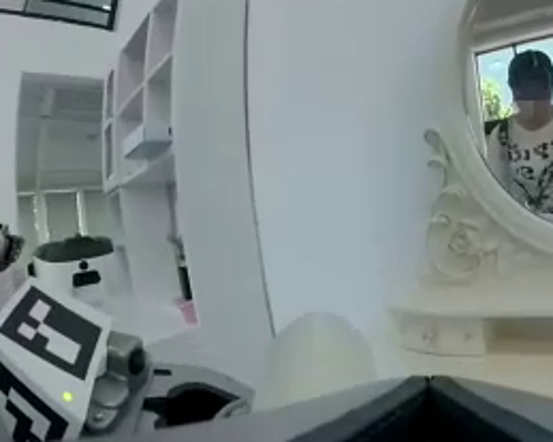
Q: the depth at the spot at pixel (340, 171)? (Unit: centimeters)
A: 79.9cm or so.
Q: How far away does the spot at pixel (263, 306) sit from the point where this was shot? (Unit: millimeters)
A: 1143mm or so.
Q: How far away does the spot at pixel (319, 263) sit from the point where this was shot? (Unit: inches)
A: Depth: 35.5in.
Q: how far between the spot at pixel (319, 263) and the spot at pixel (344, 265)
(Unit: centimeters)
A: It's about 9.7cm.
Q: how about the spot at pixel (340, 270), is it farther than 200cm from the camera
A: No.
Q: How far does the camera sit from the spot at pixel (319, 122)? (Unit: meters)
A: About 0.844m from the camera.
